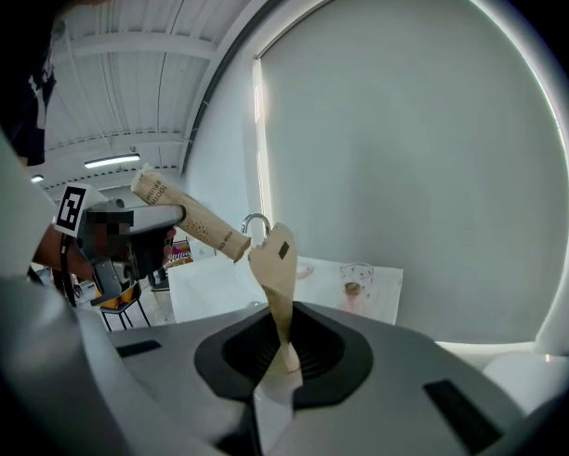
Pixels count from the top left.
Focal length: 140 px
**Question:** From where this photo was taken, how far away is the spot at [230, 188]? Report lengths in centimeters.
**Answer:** 120.4 cm.

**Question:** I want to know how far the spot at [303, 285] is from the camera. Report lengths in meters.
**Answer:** 0.493 m.

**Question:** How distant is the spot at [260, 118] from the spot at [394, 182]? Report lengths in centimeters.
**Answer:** 102.8 cm.

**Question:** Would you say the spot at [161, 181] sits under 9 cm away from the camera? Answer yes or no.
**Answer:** No.

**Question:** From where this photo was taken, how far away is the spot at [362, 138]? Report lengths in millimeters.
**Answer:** 499 mm.

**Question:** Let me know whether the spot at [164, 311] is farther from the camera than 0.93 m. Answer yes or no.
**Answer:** Yes.

